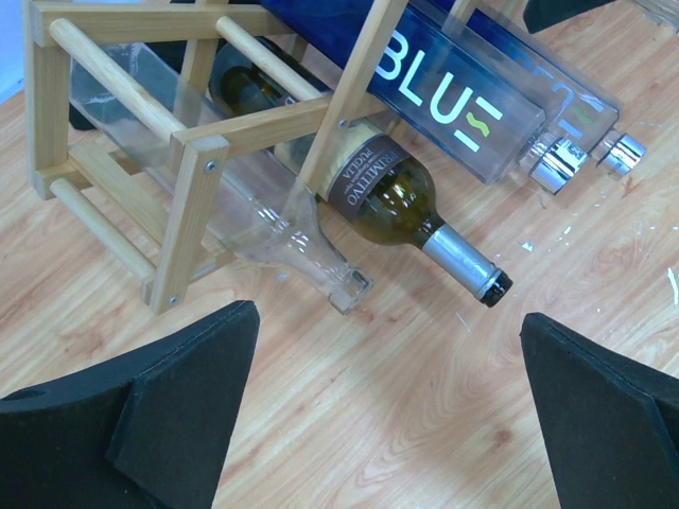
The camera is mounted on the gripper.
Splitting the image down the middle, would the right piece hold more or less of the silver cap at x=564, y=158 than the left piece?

more

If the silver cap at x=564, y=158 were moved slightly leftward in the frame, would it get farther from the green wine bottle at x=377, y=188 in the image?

no

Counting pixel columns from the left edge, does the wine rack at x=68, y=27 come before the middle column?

yes

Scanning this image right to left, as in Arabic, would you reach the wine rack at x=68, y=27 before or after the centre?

after

